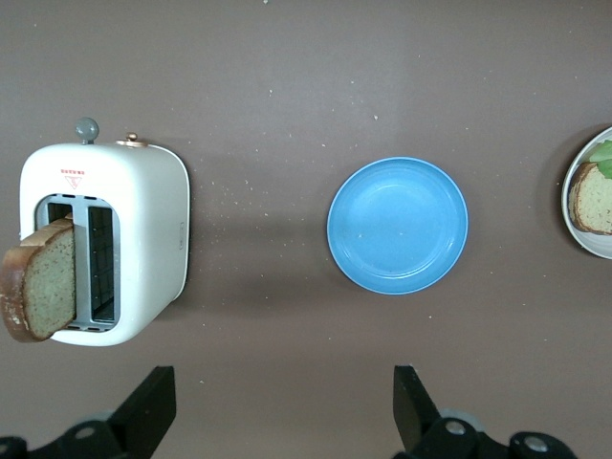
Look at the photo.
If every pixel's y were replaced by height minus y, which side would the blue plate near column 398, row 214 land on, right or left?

right

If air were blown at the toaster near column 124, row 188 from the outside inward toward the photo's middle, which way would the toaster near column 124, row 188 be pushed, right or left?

right

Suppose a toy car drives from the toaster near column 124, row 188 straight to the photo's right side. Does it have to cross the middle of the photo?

yes

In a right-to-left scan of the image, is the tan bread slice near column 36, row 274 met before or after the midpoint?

after

